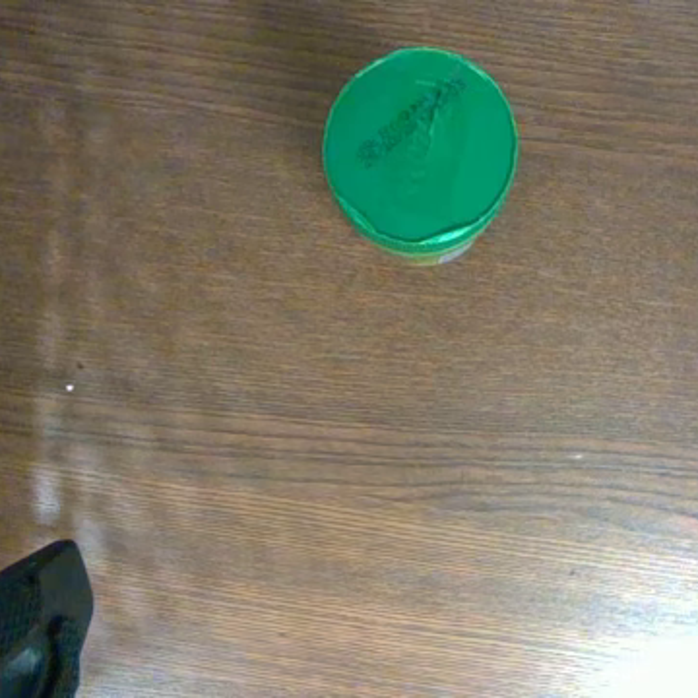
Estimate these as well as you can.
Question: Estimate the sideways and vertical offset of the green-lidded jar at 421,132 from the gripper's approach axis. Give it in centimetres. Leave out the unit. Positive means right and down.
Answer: 0.7, -4.5

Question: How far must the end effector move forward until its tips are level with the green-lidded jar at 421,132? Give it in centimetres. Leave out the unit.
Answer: 15.0

